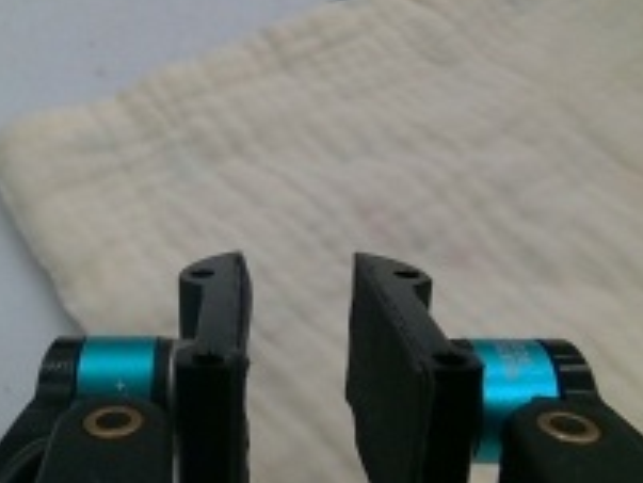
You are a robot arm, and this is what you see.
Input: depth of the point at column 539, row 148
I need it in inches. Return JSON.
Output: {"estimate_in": 8.0}
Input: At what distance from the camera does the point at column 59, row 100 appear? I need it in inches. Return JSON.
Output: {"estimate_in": 7.0}
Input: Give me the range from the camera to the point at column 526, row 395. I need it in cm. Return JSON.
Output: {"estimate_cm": 7.9}
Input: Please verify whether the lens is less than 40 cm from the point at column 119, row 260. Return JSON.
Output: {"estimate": true}
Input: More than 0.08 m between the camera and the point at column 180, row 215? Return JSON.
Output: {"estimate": true}
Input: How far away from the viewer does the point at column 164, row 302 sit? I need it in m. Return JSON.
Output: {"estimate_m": 0.149}
